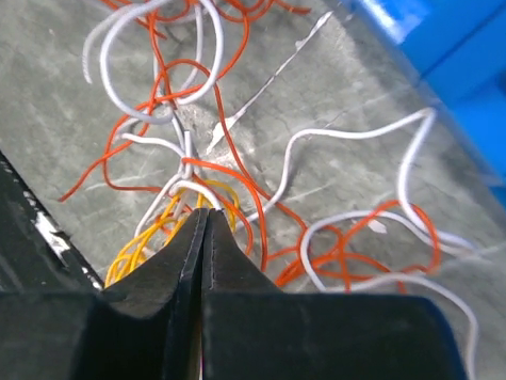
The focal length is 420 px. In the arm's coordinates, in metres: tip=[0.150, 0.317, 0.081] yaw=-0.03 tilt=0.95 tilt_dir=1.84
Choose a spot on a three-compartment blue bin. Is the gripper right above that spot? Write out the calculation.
Three-compartment blue bin: at (482, 47)
Going straight down, the gripper lands at: (255, 208)
Error right in the picture: about 0.084 m
Error up in the picture: about 0.051 m
Picture right, in the arm's axes = (cos(yaw), sin(yaw)) = (cos(-0.03), sin(-0.03)) = (1.000, -0.030)
Picture up, in the arm's axes = (-sin(yaw), cos(yaw)) = (0.030, 1.000)
Move = error right * picture right + error up * picture up = 0.084 * (1.000, -0.030) + 0.051 * (0.030, 1.000) = (0.086, 0.048) m
New position = tip + move = (0.150, 0.317) + (0.086, 0.048) = (0.236, 0.365) m
Length of the move = sqrt(0.086^2 + 0.048^2) = 0.098 m
Lined up (within 0.02 m)? 0.098 >= 0.02, so no
